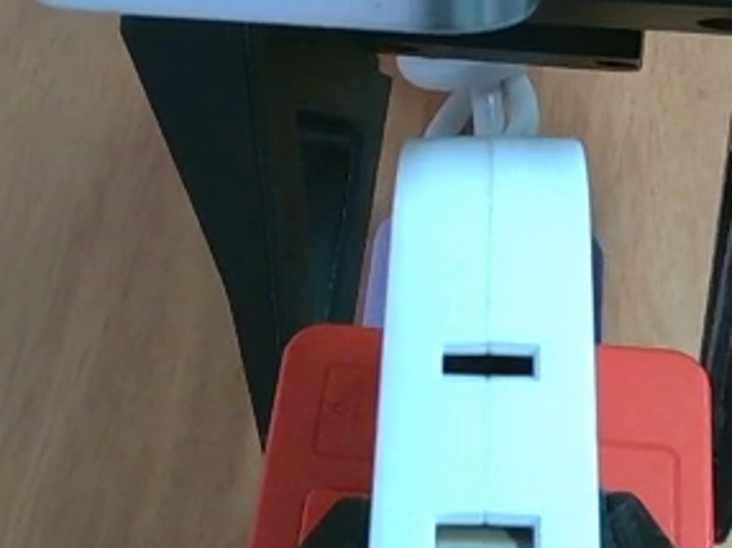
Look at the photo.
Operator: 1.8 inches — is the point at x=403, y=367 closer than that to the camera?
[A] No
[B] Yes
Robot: [A]
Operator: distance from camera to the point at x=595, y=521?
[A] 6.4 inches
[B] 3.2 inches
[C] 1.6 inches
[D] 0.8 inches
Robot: [B]
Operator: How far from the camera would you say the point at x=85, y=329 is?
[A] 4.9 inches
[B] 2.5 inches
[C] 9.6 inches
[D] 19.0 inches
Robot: [C]
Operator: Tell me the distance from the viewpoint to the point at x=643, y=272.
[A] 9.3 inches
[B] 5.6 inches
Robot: [A]
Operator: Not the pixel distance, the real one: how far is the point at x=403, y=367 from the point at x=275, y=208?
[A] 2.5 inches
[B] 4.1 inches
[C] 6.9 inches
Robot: [A]
